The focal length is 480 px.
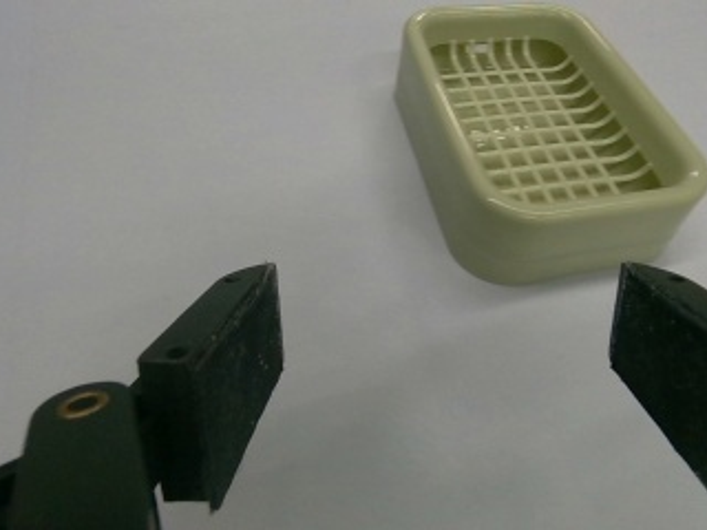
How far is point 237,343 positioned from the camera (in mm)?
80

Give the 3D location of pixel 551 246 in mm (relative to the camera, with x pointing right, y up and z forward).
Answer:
(63, 6, 147)

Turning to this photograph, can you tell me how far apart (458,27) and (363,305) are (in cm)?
13.2

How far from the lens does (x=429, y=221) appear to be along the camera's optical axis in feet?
0.58

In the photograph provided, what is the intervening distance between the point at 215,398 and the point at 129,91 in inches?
7.71

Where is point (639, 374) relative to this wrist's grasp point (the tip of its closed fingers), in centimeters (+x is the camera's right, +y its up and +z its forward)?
(3.4, -1.3, -2.6)

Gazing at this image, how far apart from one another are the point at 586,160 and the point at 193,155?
153mm

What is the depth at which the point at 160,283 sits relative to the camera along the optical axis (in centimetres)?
16.5

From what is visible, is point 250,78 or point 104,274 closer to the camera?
point 104,274

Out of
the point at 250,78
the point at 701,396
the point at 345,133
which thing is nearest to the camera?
the point at 701,396

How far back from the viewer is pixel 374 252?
0.17m

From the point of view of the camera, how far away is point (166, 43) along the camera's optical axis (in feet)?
0.80

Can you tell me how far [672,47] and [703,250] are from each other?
143mm

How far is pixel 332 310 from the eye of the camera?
0.16 metres

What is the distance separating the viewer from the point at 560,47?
20.8 centimetres

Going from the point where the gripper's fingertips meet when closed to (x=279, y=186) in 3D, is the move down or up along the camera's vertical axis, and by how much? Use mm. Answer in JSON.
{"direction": "up", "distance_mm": 38}

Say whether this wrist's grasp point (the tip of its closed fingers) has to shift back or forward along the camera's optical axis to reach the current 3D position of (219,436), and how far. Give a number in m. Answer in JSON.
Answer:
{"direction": "back", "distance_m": 0.039}

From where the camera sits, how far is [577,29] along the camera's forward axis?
0.20m

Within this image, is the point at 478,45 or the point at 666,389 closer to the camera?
the point at 666,389

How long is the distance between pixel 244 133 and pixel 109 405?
0.16 m

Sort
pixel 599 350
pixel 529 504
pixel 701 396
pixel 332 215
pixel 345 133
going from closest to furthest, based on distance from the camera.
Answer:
pixel 701 396 → pixel 529 504 → pixel 599 350 → pixel 332 215 → pixel 345 133

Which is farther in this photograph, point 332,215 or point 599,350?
point 332,215

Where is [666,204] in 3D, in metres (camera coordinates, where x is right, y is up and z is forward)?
(0.099, 0.019, 0.143)

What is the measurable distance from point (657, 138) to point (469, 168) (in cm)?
7.5

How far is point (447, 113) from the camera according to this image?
0.17 m

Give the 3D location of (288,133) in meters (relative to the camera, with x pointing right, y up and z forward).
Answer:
(-0.027, 0.056, 0.206)

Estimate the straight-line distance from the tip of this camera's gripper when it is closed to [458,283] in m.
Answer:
0.05
